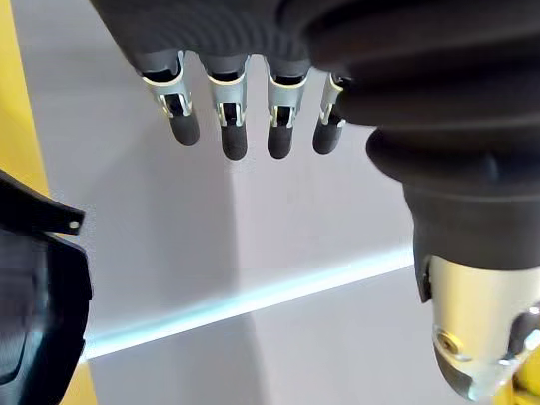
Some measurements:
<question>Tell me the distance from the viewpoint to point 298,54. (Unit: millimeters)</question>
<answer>About 89 mm.</answer>
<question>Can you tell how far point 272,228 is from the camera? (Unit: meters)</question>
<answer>Its depth is about 0.739 m.</answer>
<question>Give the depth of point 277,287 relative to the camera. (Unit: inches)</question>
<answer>It's 29.1 in away.</answer>
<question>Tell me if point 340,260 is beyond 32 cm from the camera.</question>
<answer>yes</answer>
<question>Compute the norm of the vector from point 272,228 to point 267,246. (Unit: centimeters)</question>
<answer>They're about 4.6 cm apart.</answer>
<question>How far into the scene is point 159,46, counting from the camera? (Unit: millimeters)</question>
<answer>Somewhere near 83 mm.</answer>
